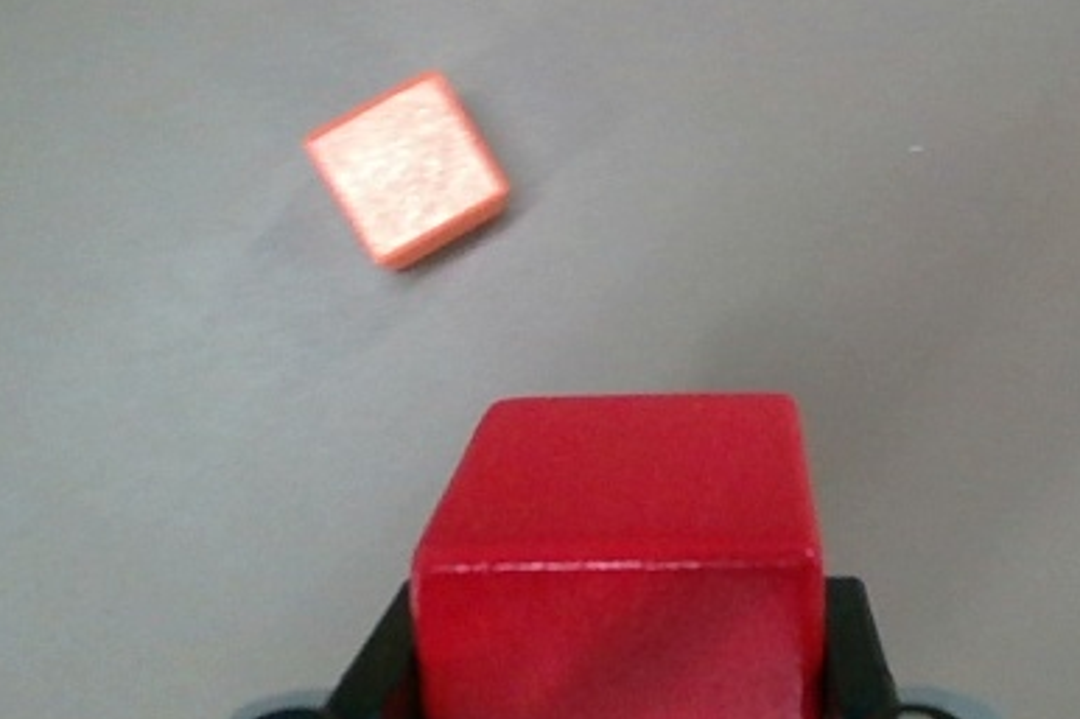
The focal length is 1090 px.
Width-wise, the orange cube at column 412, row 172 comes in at fifty-one millimetres.
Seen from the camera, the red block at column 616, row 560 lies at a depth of one hundred twenty-eight millimetres.
